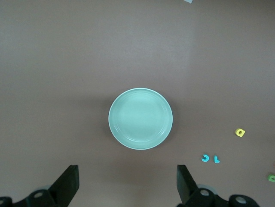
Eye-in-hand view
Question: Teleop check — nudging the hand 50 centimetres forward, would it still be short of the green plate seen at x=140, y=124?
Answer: Nope

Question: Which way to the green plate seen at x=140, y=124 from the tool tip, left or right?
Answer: Right, as far as I can tell.

